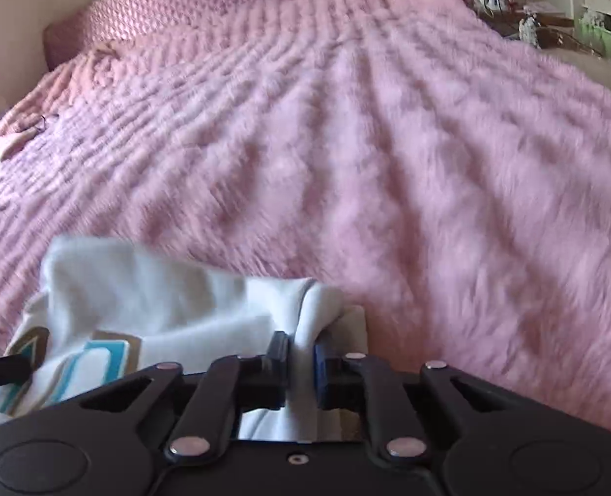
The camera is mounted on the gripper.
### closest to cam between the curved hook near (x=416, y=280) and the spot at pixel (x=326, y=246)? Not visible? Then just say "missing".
missing

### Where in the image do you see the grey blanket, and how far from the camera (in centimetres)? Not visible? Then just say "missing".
missing

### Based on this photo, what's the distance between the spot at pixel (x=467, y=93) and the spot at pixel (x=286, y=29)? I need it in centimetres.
102.0

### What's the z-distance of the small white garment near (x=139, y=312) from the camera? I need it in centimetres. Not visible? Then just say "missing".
20.3

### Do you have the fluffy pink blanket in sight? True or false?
true

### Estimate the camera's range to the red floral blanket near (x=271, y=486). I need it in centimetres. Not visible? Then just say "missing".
missing

